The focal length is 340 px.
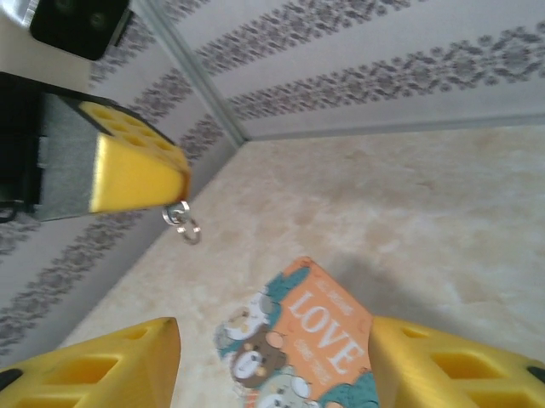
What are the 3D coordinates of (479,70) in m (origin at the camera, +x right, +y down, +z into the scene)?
(0.279, -0.185, 0.447)

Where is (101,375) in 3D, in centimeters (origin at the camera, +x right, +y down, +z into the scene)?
(-3.7, 3.7, 7.2)

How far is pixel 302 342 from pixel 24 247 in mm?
619

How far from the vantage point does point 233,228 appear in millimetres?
606

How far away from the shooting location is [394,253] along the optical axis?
385 millimetres

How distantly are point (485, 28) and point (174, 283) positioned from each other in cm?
58.4

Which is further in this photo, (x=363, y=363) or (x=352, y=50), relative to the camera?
(x=352, y=50)

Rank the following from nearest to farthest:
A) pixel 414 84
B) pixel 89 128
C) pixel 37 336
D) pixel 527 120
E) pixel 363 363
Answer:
pixel 89 128 < pixel 363 363 < pixel 527 120 < pixel 414 84 < pixel 37 336

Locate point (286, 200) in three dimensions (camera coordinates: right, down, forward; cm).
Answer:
(2.4, -1.3, 57.9)

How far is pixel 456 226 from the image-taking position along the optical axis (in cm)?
36.8

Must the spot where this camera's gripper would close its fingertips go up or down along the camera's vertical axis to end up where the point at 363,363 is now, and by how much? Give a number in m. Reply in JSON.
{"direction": "down", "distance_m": 0.079}

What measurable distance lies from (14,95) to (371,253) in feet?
1.187

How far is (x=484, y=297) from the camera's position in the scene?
0.301 metres

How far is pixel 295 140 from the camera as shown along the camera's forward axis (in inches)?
28.46

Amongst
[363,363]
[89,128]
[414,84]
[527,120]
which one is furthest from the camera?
[414,84]

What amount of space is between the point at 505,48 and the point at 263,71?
43.2cm

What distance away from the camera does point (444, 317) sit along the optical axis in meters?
0.307

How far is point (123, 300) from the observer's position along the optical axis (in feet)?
2.061

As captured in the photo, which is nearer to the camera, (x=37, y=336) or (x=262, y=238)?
(x=262, y=238)

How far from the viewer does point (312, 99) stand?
2.210 ft

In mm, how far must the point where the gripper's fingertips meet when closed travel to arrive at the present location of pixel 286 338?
215

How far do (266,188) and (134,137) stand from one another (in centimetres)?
49.0

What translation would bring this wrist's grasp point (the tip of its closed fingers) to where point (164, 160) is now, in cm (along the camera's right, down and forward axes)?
(-5.0, -5.7, 5.9)

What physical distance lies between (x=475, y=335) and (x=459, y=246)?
0.318 feet

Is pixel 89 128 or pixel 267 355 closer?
pixel 89 128

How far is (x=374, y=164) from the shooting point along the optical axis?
52.1 cm

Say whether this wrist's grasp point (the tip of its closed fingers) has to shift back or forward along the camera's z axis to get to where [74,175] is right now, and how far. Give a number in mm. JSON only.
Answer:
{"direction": "forward", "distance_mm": 52}
